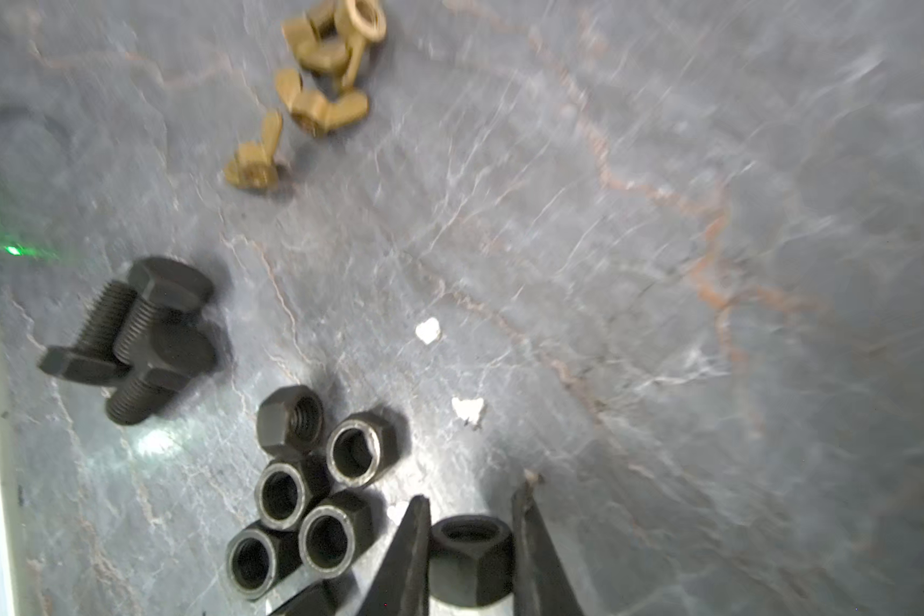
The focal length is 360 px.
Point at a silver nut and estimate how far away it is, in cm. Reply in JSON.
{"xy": [361, 442], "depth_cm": 13.3}
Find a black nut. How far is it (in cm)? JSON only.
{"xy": [300, 489], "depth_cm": 12.3}
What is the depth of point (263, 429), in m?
0.121
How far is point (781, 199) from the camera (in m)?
0.115
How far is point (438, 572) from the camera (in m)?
0.078
